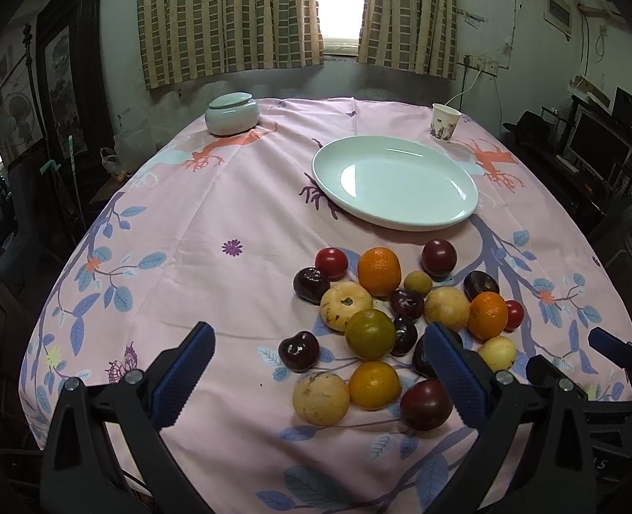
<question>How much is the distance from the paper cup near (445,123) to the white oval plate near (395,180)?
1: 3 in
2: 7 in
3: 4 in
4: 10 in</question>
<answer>4</answer>
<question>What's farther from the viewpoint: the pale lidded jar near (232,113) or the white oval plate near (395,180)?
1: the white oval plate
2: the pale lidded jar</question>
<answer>2</answer>
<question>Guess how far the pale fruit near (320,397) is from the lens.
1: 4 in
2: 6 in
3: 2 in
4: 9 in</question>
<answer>2</answer>
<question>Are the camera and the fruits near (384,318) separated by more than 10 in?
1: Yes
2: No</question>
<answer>2</answer>
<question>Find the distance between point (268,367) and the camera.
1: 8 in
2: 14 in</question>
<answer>1</answer>
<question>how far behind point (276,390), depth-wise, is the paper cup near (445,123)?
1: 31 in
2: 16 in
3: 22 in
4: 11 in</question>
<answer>4</answer>
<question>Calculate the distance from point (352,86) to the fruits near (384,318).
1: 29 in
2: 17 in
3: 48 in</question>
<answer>3</answer>
